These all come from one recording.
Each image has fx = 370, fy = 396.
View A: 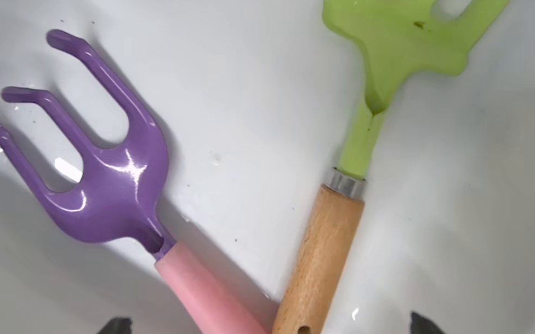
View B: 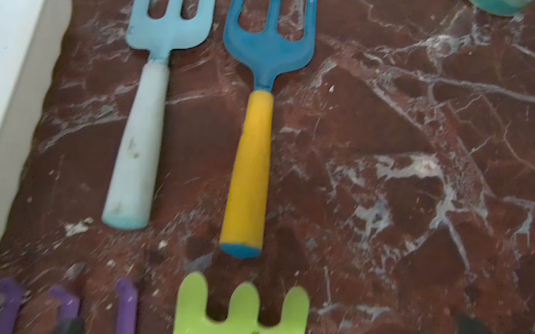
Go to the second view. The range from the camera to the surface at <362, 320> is 23.7 cm.
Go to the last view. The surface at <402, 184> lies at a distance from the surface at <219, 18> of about 18.3 cm.
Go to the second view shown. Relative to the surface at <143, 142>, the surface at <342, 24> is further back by 8.1 cm.
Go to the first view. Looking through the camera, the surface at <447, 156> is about 18.5 cm away.
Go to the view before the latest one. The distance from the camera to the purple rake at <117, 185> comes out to 18.7 cm.
